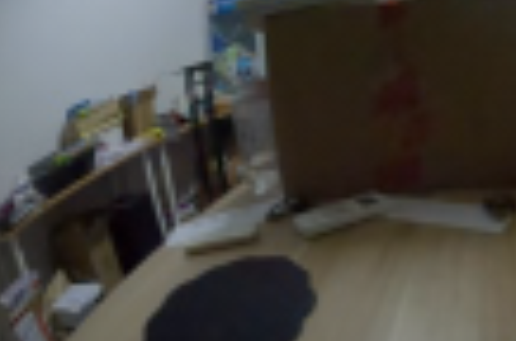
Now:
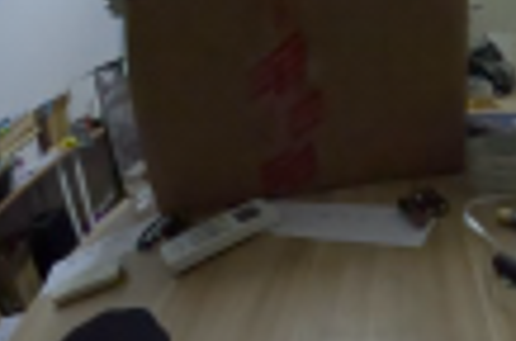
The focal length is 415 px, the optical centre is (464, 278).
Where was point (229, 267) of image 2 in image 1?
[354, 236]
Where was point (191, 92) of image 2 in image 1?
[322, 103]
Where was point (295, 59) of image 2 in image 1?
[409, 87]
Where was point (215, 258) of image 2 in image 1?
[340, 229]
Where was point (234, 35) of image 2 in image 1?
[360, 63]
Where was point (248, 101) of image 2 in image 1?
[370, 116]
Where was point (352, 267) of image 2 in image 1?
[450, 241]
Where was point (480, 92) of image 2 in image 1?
out of view
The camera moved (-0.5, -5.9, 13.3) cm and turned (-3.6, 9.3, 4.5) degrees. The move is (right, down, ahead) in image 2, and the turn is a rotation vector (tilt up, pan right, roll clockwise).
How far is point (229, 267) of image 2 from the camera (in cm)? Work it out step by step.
Match in image 1: (354, 236)
Lens distortion: too large to triangulate
Depth by eye ≈ 34.1 cm
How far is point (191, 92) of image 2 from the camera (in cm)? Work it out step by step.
Match in image 1: (322, 103)
Lens distortion: too large to triangulate
Depth by eye ≈ 35.6 cm
